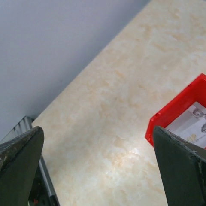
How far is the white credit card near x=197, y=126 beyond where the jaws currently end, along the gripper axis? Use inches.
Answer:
5.3 in.
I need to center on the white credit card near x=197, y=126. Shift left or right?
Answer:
Right.
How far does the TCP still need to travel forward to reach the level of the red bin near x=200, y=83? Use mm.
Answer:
192 mm.
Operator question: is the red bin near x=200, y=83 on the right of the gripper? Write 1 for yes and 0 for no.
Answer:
1
